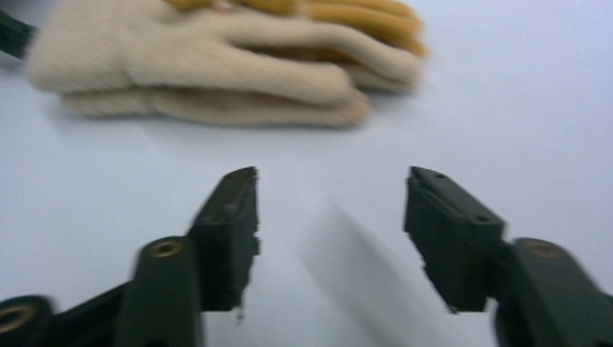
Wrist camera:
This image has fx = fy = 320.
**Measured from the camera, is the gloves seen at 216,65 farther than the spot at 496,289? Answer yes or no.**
yes

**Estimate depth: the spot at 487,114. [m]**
0.168 meters

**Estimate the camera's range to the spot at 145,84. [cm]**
15.9 centimeters

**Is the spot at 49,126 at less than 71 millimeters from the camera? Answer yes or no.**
no

